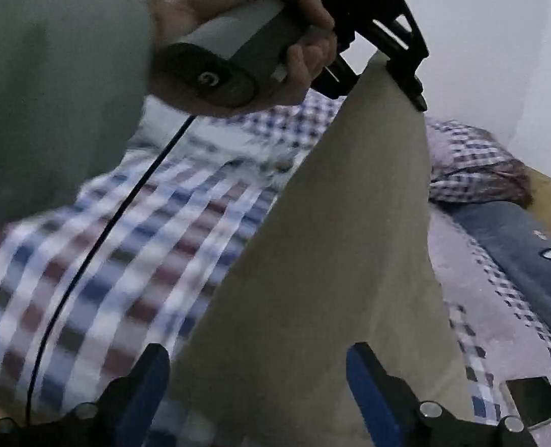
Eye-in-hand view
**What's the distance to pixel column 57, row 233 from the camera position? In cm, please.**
approx. 29 centimeters

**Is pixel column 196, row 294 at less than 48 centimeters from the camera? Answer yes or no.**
yes

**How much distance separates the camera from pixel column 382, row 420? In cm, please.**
approx. 7 centimeters

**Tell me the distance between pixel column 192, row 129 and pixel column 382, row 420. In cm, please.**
approx. 71 centimeters

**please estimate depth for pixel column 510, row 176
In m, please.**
approx. 0.96 meters

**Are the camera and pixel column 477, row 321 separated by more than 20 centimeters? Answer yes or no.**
yes

